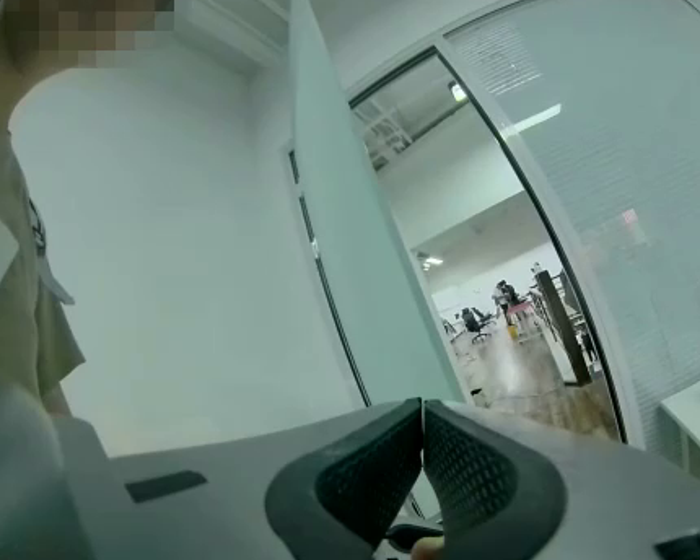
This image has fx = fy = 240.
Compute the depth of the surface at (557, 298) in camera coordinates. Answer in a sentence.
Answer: The depth is 1.75 m.
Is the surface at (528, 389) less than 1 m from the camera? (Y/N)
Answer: N
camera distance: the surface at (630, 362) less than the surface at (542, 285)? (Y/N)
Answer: Y
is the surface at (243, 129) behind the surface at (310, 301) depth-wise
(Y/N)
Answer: Y
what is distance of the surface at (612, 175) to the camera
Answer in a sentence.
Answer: The surface at (612, 175) sits about 0.40 m away.
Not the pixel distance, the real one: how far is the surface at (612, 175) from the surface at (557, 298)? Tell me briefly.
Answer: roughly 1.86 m
